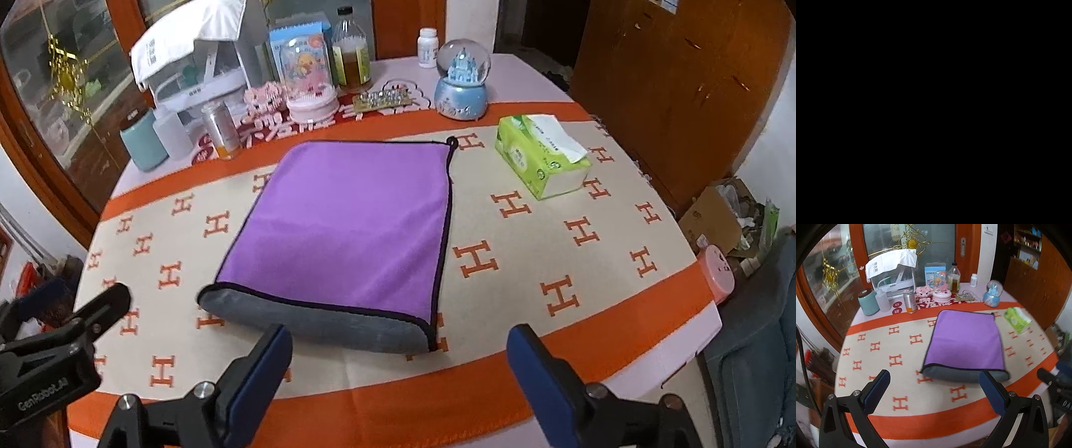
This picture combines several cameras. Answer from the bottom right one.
The can seen at column 909, row 301 and the purple towel seen at column 964, row 341: distance? (in inches) No need to be exact.
12 inches
Judging by the image, how wide do you think the can seen at column 909, row 301 is? (in inches) No need to be exact.
2 inches
Which of the purple towel seen at column 964, row 341 and the can seen at column 909, row 301 is the camera farther from?
the can
